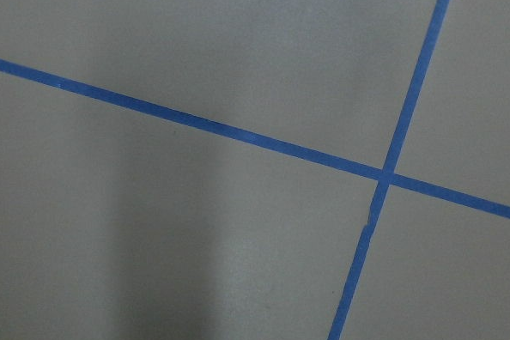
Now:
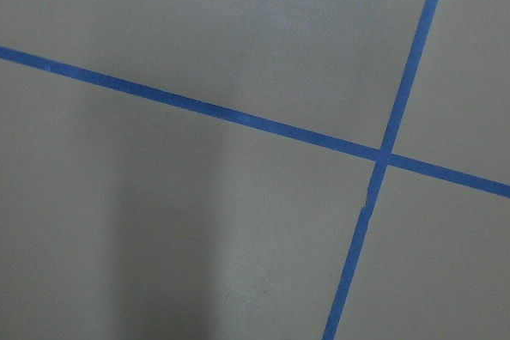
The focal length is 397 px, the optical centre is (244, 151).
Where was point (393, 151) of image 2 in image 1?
[395, 171]
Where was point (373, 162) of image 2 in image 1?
[376, 182]
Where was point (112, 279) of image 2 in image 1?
[116, 293]
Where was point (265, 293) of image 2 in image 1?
[268, 307]
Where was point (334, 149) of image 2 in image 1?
[338, 168]
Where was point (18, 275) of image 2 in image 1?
[22, 288]
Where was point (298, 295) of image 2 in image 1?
[300, 310]
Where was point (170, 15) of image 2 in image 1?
[177, 33]
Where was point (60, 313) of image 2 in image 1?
[64, 326]
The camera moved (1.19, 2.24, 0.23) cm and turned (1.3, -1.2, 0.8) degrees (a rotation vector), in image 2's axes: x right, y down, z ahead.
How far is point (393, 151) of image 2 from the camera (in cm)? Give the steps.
Same point in image 1: (395, 171)
Lens distortion: small
Corrected for the turn = (395, 171) rotated by (-1.3, 1.2, -0.8) degrees = (405, 178)
Disparity in y = 178 - 151 = 27 px
Pixels from centre = 178 - 151 = 27 px
Depth = (focal length * move down - pixels from centre * move ahead) / disparity = (397 * 2.24 - 27 * 0.23) / 27 = (889.28 - 6.21) / 27 = 883.07 / 27 = 32.7 cm
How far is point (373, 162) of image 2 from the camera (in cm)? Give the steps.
Same point in image 1: (376, 182)
Lens distortion: small
Corrected for the turn = (376, 182) rotated by (-1.3, 1.2, -0.8) degrees = (386, 189)
Disparity in y = 189 - 162 = 27 px
Pixels from centre = 189 - 151 = 38 px
Depth = (focal length * move down - pixels from centre * move ahead) / disparity = (397 * 2.24 - 38 * 0.23) / 27 = (889.28 - 8.74) / 27 = 880.54 / 27 = 32.6 cm
